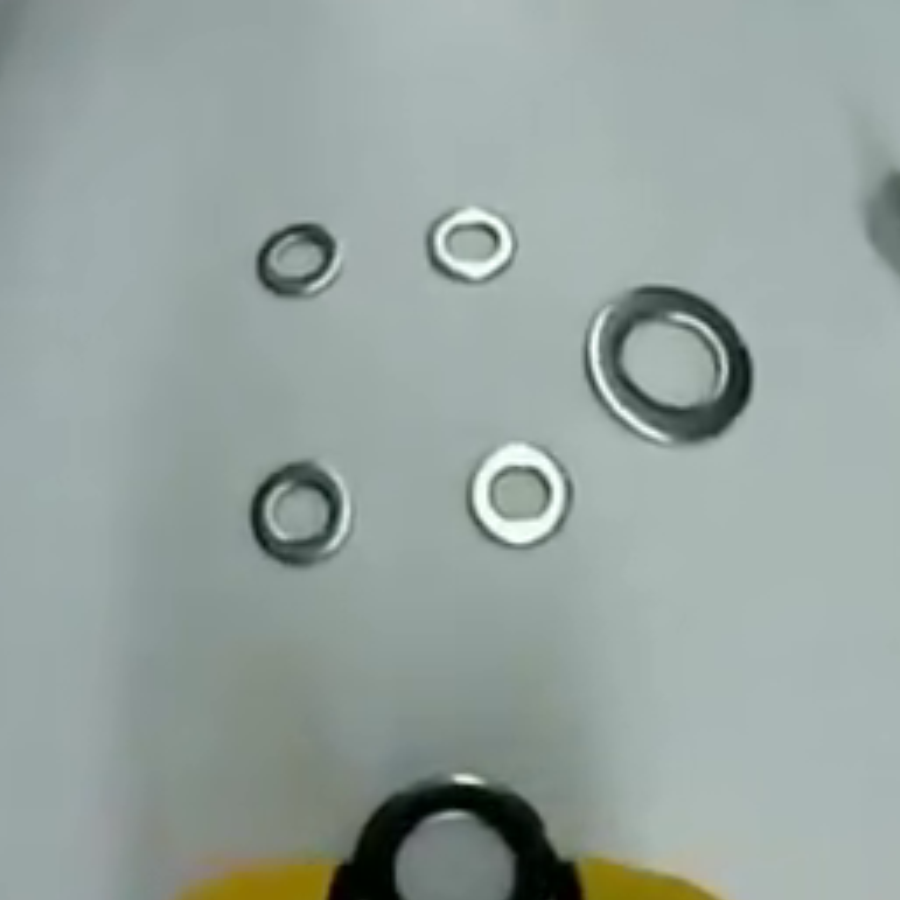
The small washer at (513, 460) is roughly 1.8cm across.
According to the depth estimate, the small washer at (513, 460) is 13.8cm from the camera.
